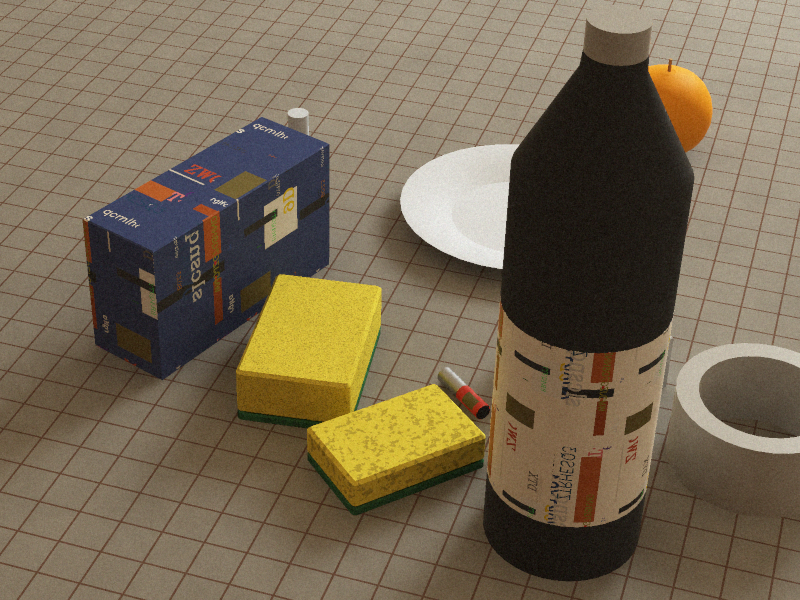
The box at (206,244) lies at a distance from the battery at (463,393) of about 0.183 m.
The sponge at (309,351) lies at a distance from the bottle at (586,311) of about 0.250 m.
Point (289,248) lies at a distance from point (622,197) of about 0.374 m.
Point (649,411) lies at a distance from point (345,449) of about 0.186 m.
